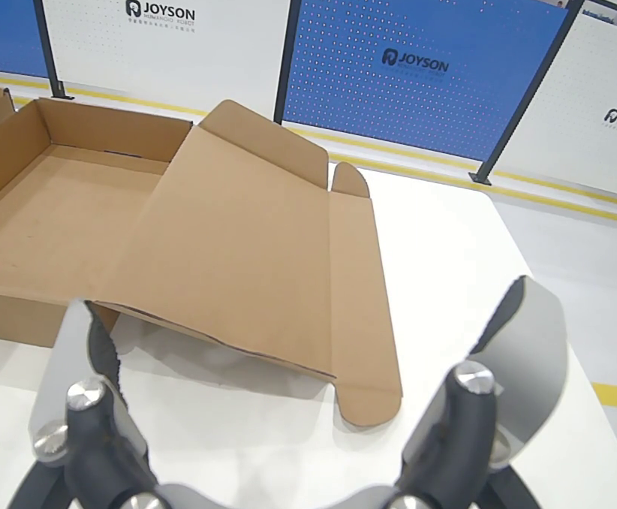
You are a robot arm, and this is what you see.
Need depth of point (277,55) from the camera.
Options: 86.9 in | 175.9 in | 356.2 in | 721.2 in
86.9 in
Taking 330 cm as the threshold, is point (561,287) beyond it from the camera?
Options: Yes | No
No
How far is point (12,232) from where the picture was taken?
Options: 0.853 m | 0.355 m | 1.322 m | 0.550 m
0.355 m
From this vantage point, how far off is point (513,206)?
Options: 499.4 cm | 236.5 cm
236.5 cm
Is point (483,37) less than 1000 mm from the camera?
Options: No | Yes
No
